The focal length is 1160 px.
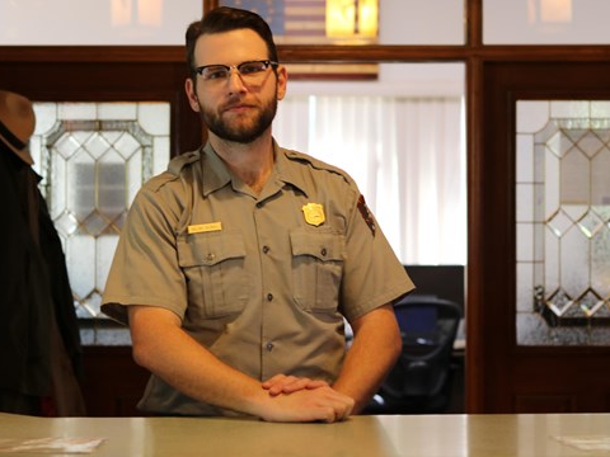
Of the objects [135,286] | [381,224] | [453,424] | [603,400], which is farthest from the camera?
[381,224]

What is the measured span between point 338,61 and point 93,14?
0.96 meters

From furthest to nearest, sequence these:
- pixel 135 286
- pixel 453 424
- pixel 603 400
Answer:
pixel 603 400 > pixel 135 286 > pixel 453 424

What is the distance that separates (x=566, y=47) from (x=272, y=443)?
3040 mm

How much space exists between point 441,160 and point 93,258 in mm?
5996

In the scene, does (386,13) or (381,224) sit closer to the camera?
(386,13)

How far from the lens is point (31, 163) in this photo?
3976 mm

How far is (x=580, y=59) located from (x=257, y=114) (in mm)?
2416

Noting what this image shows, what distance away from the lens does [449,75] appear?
973 cm

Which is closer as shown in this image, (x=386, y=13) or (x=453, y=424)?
(x=453, y=424)

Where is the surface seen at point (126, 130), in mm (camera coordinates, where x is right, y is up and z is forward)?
(-686, 378, 4465)

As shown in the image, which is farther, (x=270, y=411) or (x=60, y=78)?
(x=60, y=78)

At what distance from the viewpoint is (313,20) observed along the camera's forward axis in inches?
177

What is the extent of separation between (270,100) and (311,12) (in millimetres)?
2217

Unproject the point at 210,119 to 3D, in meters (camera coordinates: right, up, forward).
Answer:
(-0.19, 0.22, 2.36)

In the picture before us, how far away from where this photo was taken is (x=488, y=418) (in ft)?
6.64

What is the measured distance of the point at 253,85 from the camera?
235 centimetres

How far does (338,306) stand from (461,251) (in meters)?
7.61

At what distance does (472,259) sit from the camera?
174 inches

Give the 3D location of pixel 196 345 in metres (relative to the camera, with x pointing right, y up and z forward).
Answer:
(-0.21, -0.23, 2.25)

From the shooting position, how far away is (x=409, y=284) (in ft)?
8.22

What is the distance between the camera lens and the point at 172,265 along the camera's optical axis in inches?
92.5

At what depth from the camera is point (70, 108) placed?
4.46 m
